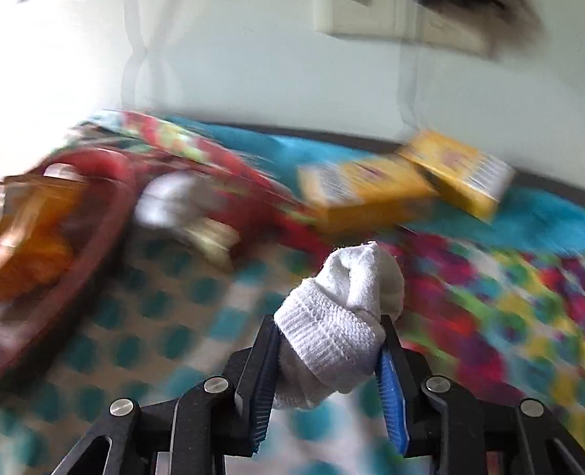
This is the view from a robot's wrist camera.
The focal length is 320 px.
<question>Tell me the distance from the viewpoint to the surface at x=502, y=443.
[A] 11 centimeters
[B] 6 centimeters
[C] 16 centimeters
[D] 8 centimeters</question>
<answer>[B] 6 centimeters</answer>
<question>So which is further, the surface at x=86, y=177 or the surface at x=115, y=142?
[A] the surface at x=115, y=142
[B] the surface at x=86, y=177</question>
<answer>[A] the surface at x=115, y=142</answer>
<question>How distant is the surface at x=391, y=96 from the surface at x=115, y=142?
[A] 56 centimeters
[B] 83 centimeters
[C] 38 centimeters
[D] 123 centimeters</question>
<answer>[C] 38 centimeters</answer>
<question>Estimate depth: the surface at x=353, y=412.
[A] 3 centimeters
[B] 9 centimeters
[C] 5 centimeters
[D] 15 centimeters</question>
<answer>[D] 15 centimeters</answer>
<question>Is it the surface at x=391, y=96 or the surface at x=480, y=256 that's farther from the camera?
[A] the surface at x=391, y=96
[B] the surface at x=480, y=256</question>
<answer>[A] the surface at x=391, y=96</answer>
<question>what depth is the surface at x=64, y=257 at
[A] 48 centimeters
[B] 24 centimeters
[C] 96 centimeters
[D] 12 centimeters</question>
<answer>[B] 24 centimeters</answer>
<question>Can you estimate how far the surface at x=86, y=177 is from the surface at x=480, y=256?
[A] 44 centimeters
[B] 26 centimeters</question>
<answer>[A] 44 centimeters</answer>
